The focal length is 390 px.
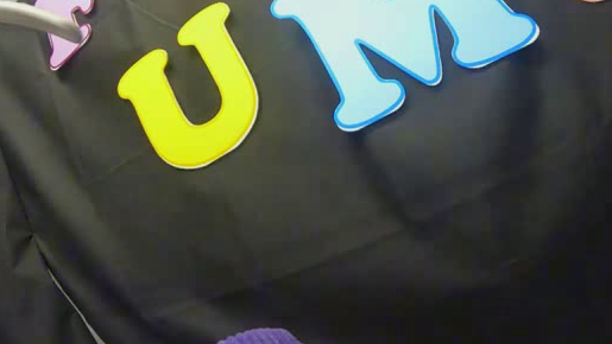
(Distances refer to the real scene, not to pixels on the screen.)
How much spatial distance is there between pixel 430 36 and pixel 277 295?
1.780 ft

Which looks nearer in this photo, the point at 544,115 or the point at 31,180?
the point at 544,115

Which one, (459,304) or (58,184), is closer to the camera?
(459,304)

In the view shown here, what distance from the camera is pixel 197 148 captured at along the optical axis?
0.68 m

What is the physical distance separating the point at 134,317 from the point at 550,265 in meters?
0.84

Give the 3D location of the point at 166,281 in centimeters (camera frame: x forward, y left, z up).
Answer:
(70.8, 28.3, -25.2)

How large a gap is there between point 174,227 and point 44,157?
0.45 meters

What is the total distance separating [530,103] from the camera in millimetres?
478

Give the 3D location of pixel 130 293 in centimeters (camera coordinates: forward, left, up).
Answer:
(74.1, 39.1, -30.4)

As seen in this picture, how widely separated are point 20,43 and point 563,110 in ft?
4.27

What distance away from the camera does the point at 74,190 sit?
78.2 centimetres

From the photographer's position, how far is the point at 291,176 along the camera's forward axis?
607 mm

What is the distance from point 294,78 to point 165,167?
0.32m

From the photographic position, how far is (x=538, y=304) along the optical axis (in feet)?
1.63

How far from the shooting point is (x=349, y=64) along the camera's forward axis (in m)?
0.57

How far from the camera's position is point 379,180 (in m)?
0.56

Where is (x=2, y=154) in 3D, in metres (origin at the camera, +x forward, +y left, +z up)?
(0.812, 0.842, 0.063)

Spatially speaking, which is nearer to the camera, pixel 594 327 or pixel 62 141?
pixel 594 327

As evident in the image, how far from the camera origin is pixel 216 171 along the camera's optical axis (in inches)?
26.05

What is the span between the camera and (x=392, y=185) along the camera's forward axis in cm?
54.9

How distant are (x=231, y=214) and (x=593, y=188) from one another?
603 mm
